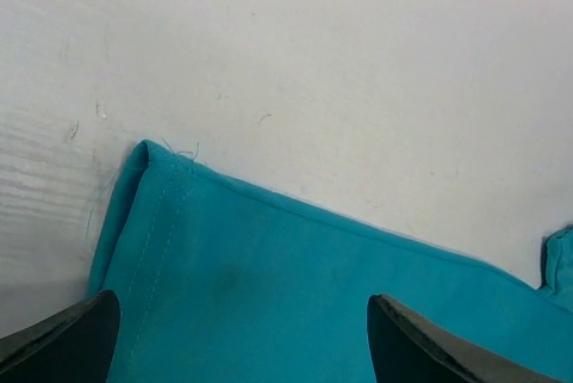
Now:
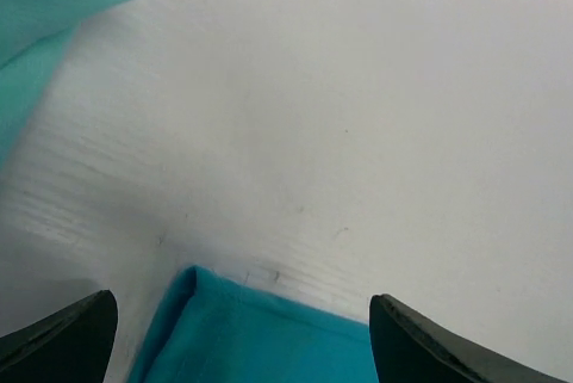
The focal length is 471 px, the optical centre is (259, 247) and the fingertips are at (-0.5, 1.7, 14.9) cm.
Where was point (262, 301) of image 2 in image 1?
[216, 177]
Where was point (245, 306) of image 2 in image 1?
[201, 178]
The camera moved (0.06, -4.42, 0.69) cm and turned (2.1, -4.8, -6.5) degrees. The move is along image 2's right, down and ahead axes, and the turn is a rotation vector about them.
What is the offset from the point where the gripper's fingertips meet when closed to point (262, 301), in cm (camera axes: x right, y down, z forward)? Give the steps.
In image 1: (216, 177)
Lens distortion: small
Without the rotation = (216, 177) rotated by (-2.1, 4.8, 6.5) degrees = (263, 193)
Parallax in y = 193 - 301 = -108 px
Pixels from centre = 193 - 247 = -54 px
Depth = (focal length * move down - pixels from centre * move ahead) / parallax = (471 * (-4.42) - (-54) * 0.69) / (-108) = (-2081.82 - (-37.26)) / (-108) = -2044.56 / (-108) = 18.9 cm
Right of the camera = (x - centre x) * depth / focal length = (262 - 259) * 18.9 / 471 = 0.1 cm
Down from the camera = (y - centre y) * depth / focal length = (301 - 247) * 18.9 / 471 = 2.2 cm
Offset = (right, down, depth) - fingertips = (0.1, 2.2, 18.9) - (-0.5, 1.7, 14.9) = (0.6, 0.5, 4.0) cm
If I closed now, would that point be between the fingertips? no
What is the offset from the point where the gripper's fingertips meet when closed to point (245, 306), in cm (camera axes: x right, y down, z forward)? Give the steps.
In image 1: (201, 178)
Lens distortion: small
Without the rotation = (201, 178) rotated by (-2.1, 4.8, 6.5) degrees = (248, 192)
Parallax in y = 192 - 306 = -114 px
Pixels from centre = 192 - 247 = -55 px
Depth = (focal length * move down - pixels from centre * move ahead) / parallax = (471 * (-4.42) - (-55) * 0.69) / (-114) = (-2081.82 - (-37.95)) / (-114) = -2043.87 / (-114) = 17.9 cm
Right of the camera = (x - centre x) * depth / focal length = (245 - 259) * 17.9 / 471 = -0.5 cm
Down from the camera = (y - centre y) * depth / focal length = (306 - 247) * 17.9 / 471 = 2.2 cm
Offset = (right, down, depth) - fingertips = (-0.5, 2.2, 17.9) - (-0.5, 1.7, 14.9) = (0.0, 0.5, 3.0) cm
If I closed now, would that point be between the fingertips? no
